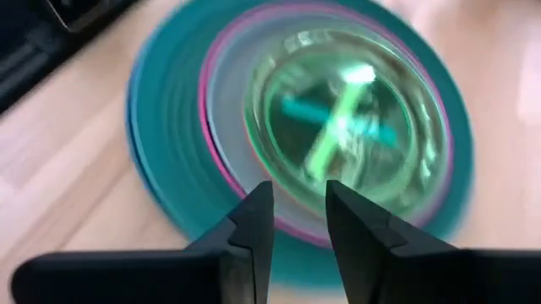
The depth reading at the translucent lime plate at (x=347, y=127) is 20.2 cm.
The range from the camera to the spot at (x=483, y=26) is 32.3 cm.
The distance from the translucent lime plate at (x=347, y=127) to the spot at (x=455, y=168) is 8.6 cm.
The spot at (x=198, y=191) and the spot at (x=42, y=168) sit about 10.4 cm from each other.
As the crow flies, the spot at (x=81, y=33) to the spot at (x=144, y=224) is 14.9 cm.
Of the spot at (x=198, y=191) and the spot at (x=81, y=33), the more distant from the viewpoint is the spot at (x=81, y=33).
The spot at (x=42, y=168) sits 17.3 cm from the camera.
